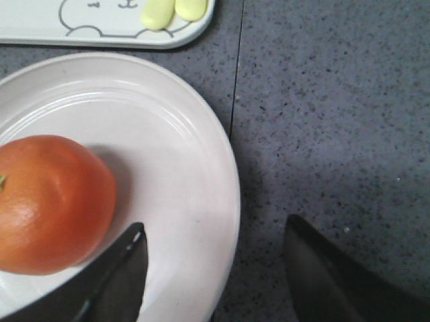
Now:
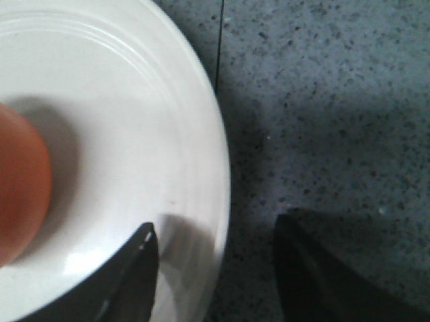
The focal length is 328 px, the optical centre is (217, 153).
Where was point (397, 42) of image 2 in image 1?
[353, 115]
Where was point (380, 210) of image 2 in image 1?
[344, 229]
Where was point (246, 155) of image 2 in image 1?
[250, 189]
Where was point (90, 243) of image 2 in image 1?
hidden
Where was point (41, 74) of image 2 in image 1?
[106, 130]
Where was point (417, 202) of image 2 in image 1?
[369, 223]
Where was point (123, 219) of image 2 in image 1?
[162, 233]
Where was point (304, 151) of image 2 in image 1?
[291, 187]
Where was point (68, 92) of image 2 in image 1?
[125, 143]
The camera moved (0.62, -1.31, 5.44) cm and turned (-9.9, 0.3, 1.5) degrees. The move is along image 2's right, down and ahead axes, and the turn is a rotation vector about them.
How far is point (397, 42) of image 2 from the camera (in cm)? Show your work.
In image 1: (353, 115)
Lens distortion: small
With the camera's turn undone = (353, 115) rotated by (9.9, -0.3, -1.5) degrees = (354, 52)
Parallax in x = 354 - 397 = -43 px
Pixels from centre = 354 - 217 = 137 px
Depth = (focal length × move right - pixels from centre × move ahead) / parallax = (328 × 0.62 - 137 × 5.44) / (-43) = (203.36 - 745.28) / (-43) = -541.92 / (-43) = 12.6 cm
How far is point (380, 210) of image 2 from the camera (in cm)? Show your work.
In image 1: (344, 229)
Lens distortion: small
With the camera's turn undone = (344, 229) rotated by (9.9, -0.3, -1.5) degrees = (340, 168)
Parallax in y = 168 - 210 = -42 px
Pixels from centre = 168 - 153 = 15 px
Depth = (focal length × move down - pixels from centre × move ahead) / parallax = (328 × (-1.31) - 15 × 5.44) / (-42) = (-429.68 - 81.6) / (-42) = -511.28 / (-42) = 12.2 cm
